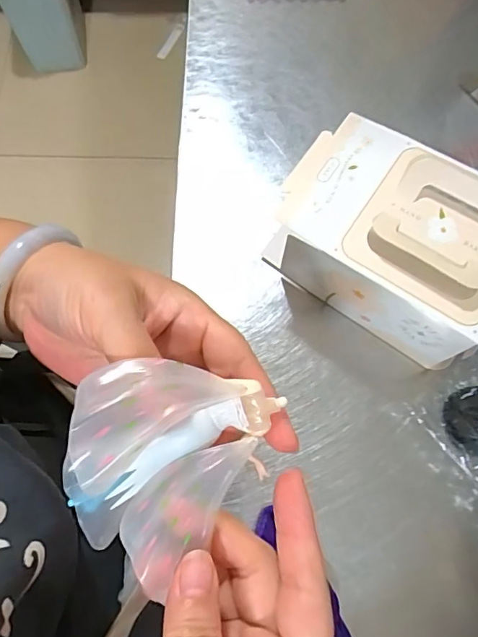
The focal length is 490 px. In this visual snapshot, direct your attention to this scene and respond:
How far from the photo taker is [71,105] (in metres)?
1.616

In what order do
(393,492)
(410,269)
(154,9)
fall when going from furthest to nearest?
(154,9) → (393,492) → (410,269)

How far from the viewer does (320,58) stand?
0.590 meters

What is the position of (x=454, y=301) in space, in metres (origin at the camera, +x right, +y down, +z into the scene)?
(0.166, -0.014, 0.398)

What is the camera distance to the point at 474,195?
420mm

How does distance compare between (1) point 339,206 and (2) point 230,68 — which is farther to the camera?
(2) point 230,68

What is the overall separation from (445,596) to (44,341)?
40.8 cm

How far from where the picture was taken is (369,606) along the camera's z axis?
0.430m

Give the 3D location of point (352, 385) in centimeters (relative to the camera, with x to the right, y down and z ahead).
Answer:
(10.9, 6.4, 49.0)

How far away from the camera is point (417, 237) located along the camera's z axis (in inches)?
16.22

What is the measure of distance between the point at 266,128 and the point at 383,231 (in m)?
0.230

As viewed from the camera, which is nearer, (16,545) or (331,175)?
(16,545)

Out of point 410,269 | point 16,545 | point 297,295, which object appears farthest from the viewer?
point 297,295

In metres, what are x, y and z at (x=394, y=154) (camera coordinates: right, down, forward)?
(0.134, -0.143, 0.438)

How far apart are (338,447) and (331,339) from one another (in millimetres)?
108

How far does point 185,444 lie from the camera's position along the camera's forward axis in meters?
0.195

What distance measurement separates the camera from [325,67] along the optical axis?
58.3 centimetres

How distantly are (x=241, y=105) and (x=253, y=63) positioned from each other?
0.213 feet

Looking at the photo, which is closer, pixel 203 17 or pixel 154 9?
pixel 203 17

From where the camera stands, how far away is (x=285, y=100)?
1.881ft

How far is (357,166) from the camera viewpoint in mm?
436

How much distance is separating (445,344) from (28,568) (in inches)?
13.83

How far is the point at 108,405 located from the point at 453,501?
1.296 feet
